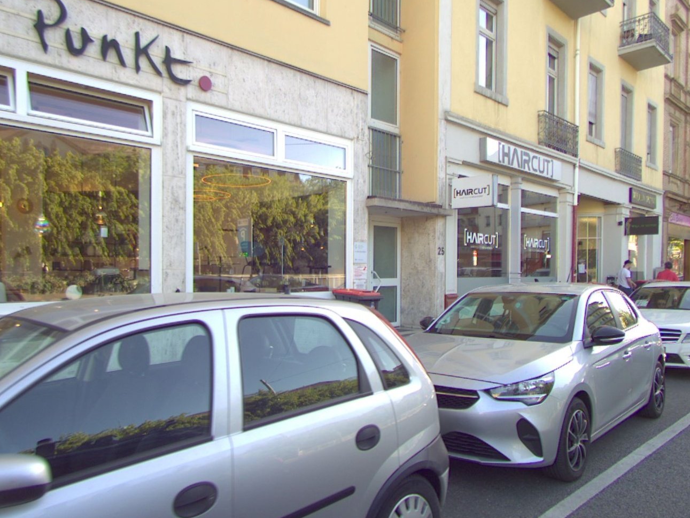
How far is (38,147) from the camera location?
36.8 ft

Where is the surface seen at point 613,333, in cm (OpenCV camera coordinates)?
(218, 59, 464)

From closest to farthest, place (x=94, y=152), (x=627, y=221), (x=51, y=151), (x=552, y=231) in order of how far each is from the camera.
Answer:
(x=94, y=152), (x=51, y=151), (x=552, y=231), (x=627, y=221)

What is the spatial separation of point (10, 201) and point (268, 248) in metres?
5.18

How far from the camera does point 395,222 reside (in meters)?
11.4

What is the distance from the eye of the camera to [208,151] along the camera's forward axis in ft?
23.1

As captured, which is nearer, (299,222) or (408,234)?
(299,222)

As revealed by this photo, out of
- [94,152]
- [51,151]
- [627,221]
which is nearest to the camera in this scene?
[94,152]

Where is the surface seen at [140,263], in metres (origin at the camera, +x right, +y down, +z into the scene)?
(-2.69, 0.05, 6.74)

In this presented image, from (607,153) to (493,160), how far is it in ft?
24.0

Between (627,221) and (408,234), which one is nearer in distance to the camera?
(408,234)

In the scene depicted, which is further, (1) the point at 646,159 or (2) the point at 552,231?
(1) the point at 646,159

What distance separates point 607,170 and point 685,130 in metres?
9.75

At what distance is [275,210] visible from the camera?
10.6 meters

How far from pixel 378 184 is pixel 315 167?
9.06ft

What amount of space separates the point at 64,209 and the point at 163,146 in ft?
35.5

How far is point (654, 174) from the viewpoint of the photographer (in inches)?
851

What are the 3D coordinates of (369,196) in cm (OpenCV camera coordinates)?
(39, -104, 935)

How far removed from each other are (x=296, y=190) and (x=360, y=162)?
1.63 m

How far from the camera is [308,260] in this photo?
32.7ft

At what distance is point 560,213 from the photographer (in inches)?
631

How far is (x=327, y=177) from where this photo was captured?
31.7 feet

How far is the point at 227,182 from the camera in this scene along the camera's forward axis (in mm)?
9698
